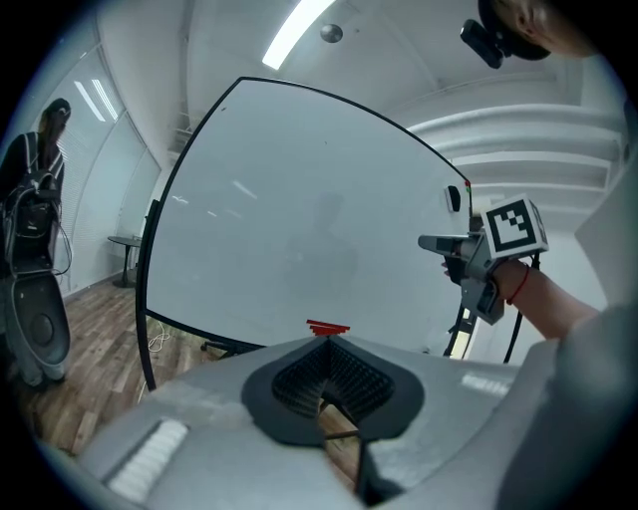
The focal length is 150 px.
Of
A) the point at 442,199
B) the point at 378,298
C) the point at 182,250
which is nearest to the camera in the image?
the point at 182,250

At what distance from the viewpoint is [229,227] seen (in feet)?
1.12

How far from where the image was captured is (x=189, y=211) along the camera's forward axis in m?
0.32

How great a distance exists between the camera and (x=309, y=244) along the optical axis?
15.22 inches

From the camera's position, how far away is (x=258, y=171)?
1.170 ft

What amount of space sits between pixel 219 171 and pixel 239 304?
0.36m

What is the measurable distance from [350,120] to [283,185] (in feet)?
1.18

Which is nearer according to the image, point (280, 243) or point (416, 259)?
point (280, 243)

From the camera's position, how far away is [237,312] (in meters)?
0.34

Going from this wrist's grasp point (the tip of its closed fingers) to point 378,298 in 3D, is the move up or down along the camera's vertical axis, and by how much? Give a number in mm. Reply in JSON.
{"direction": "down", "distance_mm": 73}

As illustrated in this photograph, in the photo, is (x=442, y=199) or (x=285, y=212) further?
(x=442, y=199)

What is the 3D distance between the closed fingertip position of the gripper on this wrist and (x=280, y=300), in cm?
28.9

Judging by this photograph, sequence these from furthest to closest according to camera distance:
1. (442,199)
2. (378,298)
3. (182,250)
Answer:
(442,199) > (378,298) > (182,250)

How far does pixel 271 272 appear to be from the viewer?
1.199ft

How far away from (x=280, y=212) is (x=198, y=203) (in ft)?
0.74

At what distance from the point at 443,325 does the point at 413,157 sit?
0.70 metres

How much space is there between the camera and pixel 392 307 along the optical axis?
442 millimetres

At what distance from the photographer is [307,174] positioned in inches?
15.18

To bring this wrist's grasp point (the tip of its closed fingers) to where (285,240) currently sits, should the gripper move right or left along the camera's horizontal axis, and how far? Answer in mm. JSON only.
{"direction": "left", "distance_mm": 99}

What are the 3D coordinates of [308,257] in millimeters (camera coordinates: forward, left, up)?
(386, 34, -2)

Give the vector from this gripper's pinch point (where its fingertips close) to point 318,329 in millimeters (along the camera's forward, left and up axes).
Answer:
(281, 16, -147)

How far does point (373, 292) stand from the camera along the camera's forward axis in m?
0.43

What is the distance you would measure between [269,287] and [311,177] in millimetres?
315

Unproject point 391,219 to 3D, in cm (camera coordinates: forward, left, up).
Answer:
(44.2, -21.9, 11.7)

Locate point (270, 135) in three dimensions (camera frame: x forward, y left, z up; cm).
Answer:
(36.2, 15.0, 35.8)

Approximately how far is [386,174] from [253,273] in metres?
0.50
